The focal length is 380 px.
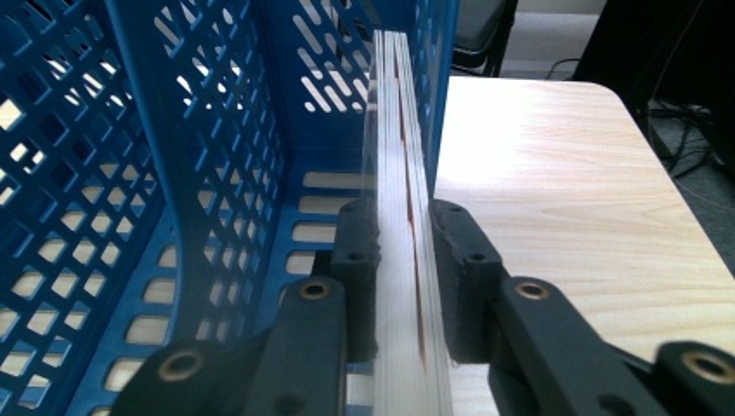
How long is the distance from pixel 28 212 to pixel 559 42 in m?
1.732

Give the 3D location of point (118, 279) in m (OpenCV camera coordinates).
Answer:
(-0.146, 0.043, 0.219)

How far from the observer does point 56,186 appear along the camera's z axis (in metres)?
0.175

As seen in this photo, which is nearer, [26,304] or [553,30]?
[26,304]

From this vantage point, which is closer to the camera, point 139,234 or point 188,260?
point 188,260

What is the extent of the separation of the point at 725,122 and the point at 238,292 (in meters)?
1.581

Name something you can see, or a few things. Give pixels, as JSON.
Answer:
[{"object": "sheaf", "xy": [394, 130]}]

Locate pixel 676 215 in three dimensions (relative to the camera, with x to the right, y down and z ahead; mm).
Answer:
(226, 6, 272)

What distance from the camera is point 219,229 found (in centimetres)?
16.1

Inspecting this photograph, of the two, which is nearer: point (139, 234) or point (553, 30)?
point (139, 234)

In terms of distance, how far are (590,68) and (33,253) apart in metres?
1.371

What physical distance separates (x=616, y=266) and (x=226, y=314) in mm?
240

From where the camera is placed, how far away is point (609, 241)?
0.258 metres

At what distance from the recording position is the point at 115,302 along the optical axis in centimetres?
21.6

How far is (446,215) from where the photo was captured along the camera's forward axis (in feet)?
0.302

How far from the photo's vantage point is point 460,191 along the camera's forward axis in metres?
0.286

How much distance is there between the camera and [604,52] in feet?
3.620

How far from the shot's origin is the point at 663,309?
228mm
